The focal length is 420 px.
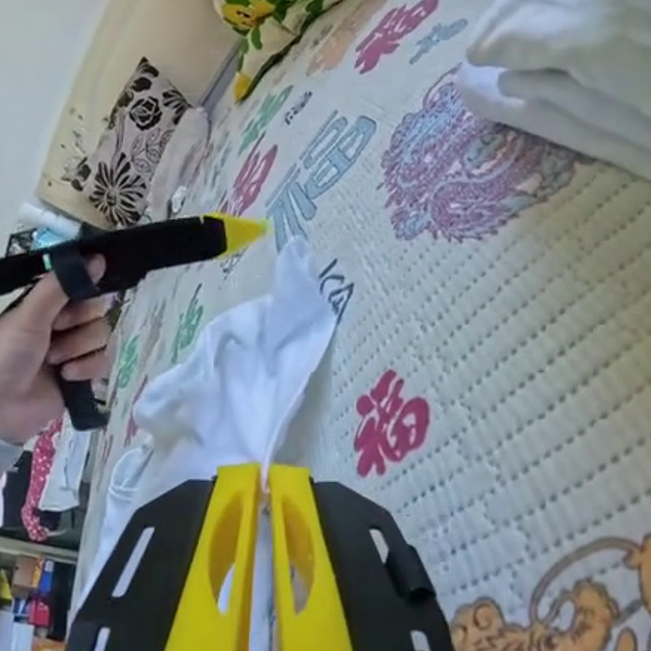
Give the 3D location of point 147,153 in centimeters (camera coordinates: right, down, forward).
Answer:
(-62.5, -68.6, 148.7)

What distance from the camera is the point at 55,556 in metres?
1.769

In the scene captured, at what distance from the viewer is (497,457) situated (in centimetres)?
13.2

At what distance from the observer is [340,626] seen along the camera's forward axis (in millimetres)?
60

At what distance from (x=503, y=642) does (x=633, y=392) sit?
84 millimetres

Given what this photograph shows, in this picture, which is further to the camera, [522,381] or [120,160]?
[120,160]

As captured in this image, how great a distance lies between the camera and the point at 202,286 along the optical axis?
53.7 cm

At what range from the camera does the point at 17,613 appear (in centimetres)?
159.8

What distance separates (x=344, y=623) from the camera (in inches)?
2.39

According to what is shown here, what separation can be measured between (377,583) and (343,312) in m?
0.186

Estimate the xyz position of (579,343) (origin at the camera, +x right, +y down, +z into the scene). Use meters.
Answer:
(0.083, 0.000, 0.128)

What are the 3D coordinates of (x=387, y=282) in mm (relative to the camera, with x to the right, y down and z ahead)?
(32, -23, 226)

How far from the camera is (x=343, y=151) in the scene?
0.351 metres

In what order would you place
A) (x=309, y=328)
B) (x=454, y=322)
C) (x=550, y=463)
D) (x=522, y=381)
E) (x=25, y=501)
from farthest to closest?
(x=25, y=501) > (x=309, y=328) > (x=454, y=322) > (x=522, y=381) > (x=550, y=463)

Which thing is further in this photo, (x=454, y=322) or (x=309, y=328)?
(x=309, y=328)

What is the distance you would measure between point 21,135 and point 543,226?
230.6 cm

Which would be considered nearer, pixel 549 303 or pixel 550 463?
pixel 550 463

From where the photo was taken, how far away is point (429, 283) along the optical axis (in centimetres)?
19.9

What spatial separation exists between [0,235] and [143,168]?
1.134 meters

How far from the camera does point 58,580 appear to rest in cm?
171.2

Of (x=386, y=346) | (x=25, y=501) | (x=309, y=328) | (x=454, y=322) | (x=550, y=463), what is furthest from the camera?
(x=25, y=501)

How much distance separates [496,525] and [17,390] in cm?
25.5

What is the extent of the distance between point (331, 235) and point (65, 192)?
1.913 meters
